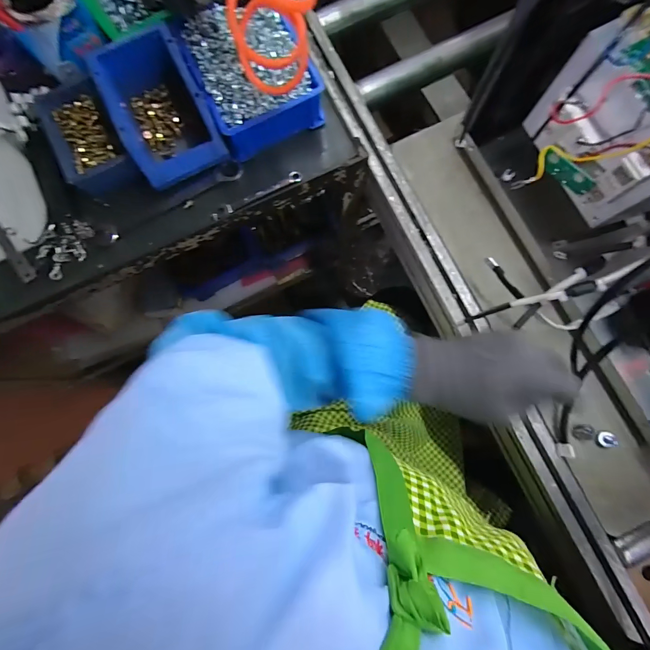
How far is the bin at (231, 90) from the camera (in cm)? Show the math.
Opposite edges: (210, 5), (277, 144)
True size ≈ 21.4 cm
Apparent size = √((277 − 210)² + (144 − 5)²) = 154 px
Focal length ≈ 330 px
Distance = focal length × true size / apparent size = 330 × 21.4 / 154 = 45.9 cm
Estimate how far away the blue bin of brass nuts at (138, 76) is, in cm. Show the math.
Opposite edges: (123, 39), (189, 178)
True size ≈ 21.2 cm
Apparent size = √((189 − 123)² + (178 − 39)²) = 154 px
Distance = focal length × true size / apparent size = 330 × 21.2 / 154 = 45.4 cm
